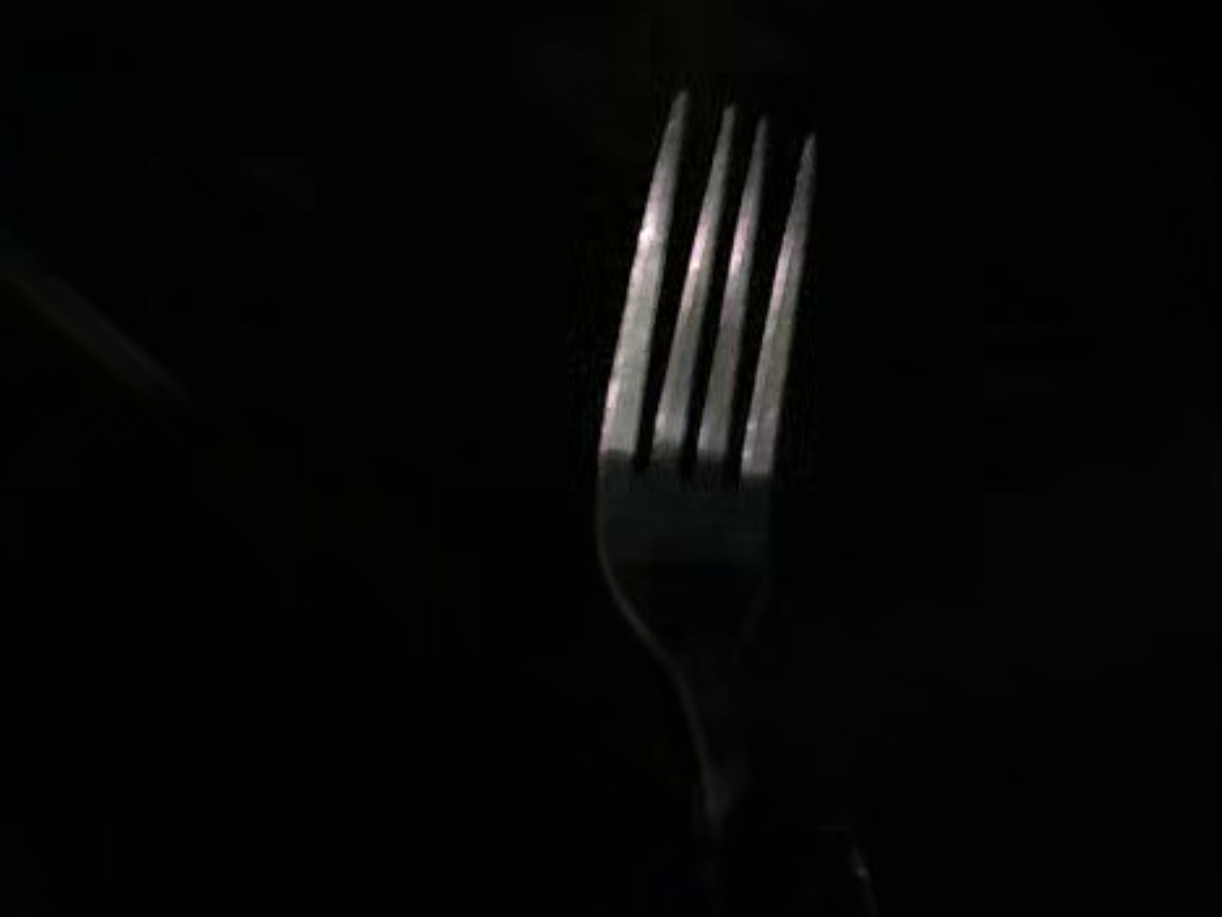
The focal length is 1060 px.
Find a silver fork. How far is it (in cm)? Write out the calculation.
Position in the image: (682, 500)
Edges: (598, 455), (772, 474)
Size in pixels = sqrt((772 - 598)**2 + (474 - 455)**2) = 175 px
Real size ~ 1.9 cm
Depth = focal length * real size / size in pixels = 1060 * 1.9 / 175 = 11.5 cm
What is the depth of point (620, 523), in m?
0.112
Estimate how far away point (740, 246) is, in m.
0.123
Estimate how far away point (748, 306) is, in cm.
11.9
